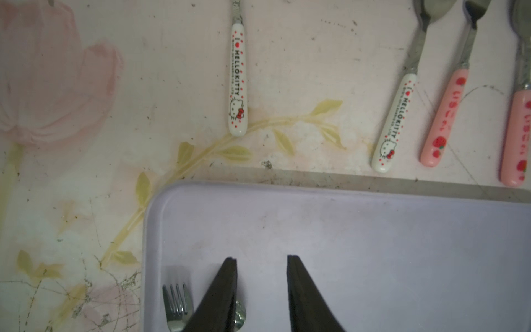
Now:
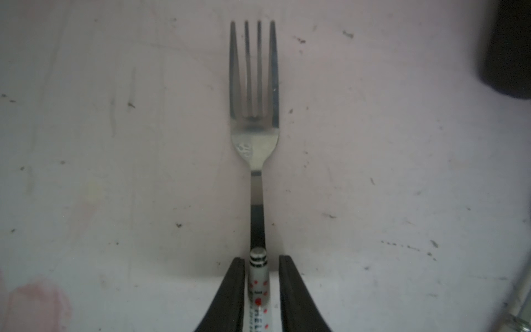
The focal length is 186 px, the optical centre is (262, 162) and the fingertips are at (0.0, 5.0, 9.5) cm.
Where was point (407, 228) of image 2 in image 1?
[336, 11]
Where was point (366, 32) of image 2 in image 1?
out of view
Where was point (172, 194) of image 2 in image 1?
out of view
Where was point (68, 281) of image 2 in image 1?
[122, 43]
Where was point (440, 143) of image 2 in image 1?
out of view
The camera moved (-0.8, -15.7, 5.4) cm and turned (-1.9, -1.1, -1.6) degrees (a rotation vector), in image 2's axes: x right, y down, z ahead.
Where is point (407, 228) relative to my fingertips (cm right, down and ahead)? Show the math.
In image 1: (336, 11)
Lens distortion: small, but non-square pixels can throw off triangulation
Estimated depth ≈ 9.9 cm
Right of the camera ≈ 7.8 cm
Down from the camera ≈ 3.3 cm
Offset = (right, down, depth) - fingertips = (7.8, 3.3, 9.9) - (0.0, 5.0, 9.5) = (7.8, -1.7, 0.4) cm
Would the fingertips close on that exact spot? no
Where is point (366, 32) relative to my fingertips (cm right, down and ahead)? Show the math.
In image 1: out of view, so can't triangulate
Estimated depth ≈ 8.8 cm
Right of the camera ≈ 4.9 cm
Down from the camera ≈ -5.7 cm
Offset = (right, down, depth) - fingertips = (4.9, -5.7, 8.8) - (0.0, 5.0, 9.5) = (4.9, -10.7, -0.7) cm
Would the fingertips close on that exact spot? no
